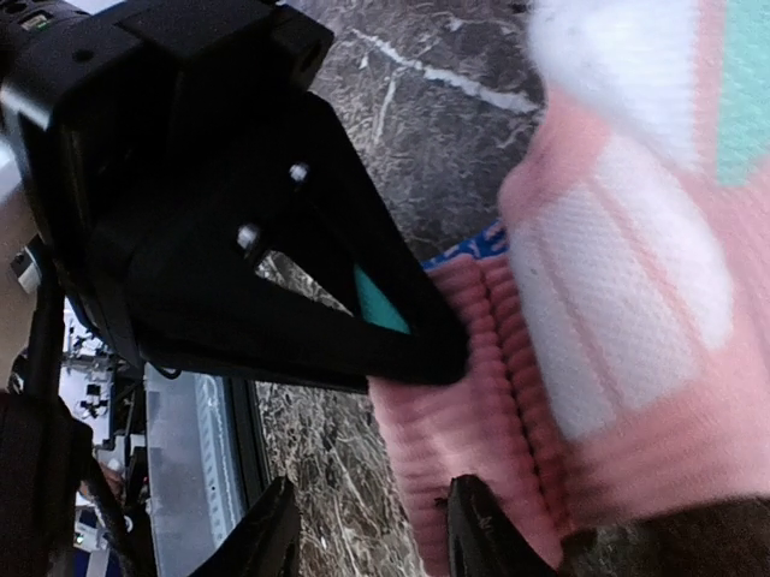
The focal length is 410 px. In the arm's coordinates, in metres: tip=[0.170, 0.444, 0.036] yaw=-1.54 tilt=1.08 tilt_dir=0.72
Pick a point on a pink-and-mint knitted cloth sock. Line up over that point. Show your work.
Pink-and-mint knitted cloth sock: at (629, 339)
Going straight down, the gripper lands at: (400, 493)
Gap right in the picture ≈ 0.061 m
Gap up in the picture ≈ 0.031 m
Picture right, in the arm's axes = (cos(yaw), sin(yaw)) = (cos(-1.54), sin(-1.54)) = (0.031, -1.000)
Picture up, in the arm's axes = (-sin(yaw), cos(yaw)) = (1.000, 0.031)
Move = gap right × picture right + gap up × picture up = 0.061 × (0.031, -1.000) + 0.031 × (1.000, 0.031) = (0.033, -0.060) m
Target = tip + move = (0.170, 0.444) + (0.033, -0.060) = (0.203, 0.384) m
Distance to move = √(0.033² + (-0.060)²) = 0.068 m
Lined up already (within 0.02 m)? 0.068 ≥ 0.02, so no
